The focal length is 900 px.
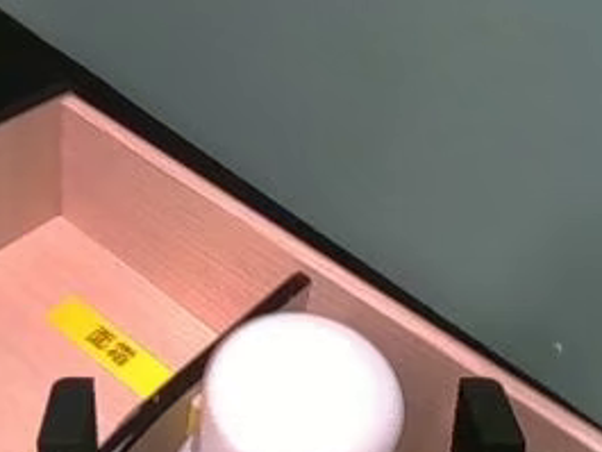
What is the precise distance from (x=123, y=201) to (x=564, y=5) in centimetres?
18.5

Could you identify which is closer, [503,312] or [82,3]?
[503,312]

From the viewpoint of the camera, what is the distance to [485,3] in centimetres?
36.9

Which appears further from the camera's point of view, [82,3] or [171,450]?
[82,3]

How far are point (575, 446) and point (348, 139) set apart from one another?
0.799 feet

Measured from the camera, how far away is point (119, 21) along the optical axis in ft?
1.726

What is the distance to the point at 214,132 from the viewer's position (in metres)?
0.517

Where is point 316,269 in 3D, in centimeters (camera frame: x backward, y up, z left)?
(-26.2, -1.2, -0.4)

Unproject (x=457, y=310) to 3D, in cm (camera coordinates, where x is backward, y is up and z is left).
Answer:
(-46.2, -4.1, -7.7)

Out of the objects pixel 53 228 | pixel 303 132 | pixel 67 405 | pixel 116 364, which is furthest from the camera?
pixel 303 132

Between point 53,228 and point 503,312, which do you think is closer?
point 53,228

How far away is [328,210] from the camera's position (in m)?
0.487

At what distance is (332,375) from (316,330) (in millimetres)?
11

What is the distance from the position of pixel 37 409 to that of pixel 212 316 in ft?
0.209

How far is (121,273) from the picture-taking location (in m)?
0.317

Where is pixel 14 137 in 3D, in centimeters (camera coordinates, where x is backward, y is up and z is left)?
(-28.9, 2.9, 9.5)

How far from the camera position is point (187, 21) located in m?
0.489

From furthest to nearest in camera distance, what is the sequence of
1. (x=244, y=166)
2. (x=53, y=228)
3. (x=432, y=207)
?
(x=244, y=166)
(x=432, y=207)
(x=53, y=228)

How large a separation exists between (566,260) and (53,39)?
1.178ft

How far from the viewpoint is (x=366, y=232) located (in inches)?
18.79

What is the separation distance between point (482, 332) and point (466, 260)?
4.1 centimetres

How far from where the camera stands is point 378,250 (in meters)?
0.477

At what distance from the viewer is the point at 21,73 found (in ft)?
1.787
